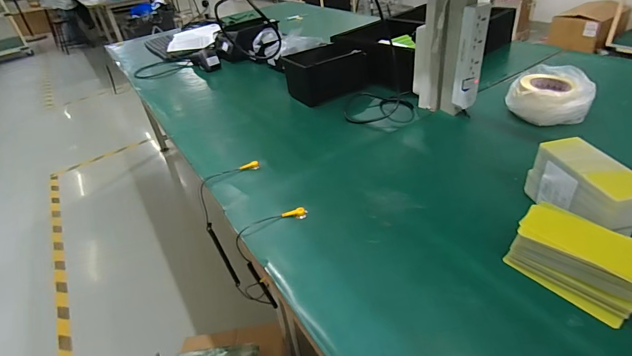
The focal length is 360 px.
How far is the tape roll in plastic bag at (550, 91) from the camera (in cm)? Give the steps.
Endpoints: (505, 95), (596, 95)
Real size ≈ 21.4 cm
Size in pixels = 596 - 505 = 91 px
Distance = focal length × real size / size in pixels = 360 × 21.4 / 91 = 84.7 cm
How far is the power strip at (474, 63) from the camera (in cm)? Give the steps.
Endpoints: (478, 3), (461, 110)
Real size ≈ 24.1 cm
Size in pixels = √((478 - 461)² + (110 - 3)²) = 108 px
Distance = focal length × real size / size in pixels = 360 × 24.1 / 108 = 80.3 cm
